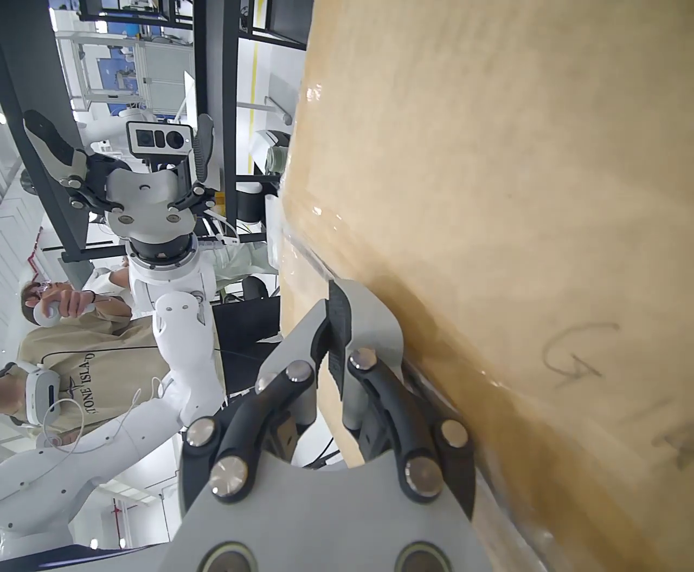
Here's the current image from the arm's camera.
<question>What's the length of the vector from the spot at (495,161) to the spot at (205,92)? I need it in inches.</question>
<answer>Roughly 34.6 in in a straight line.</answer>
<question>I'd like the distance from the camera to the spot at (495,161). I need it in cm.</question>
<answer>That's 6.3 cm.</answer>
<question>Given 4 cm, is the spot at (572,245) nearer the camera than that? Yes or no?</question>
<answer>no</answer>
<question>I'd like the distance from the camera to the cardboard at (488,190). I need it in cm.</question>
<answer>Estimated at 6.6 cm.</answer>
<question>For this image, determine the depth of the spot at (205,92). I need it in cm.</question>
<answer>Close to 67.3 cm.</answer>
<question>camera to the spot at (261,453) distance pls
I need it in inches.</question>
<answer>Maybe 2.4 in.</answer>
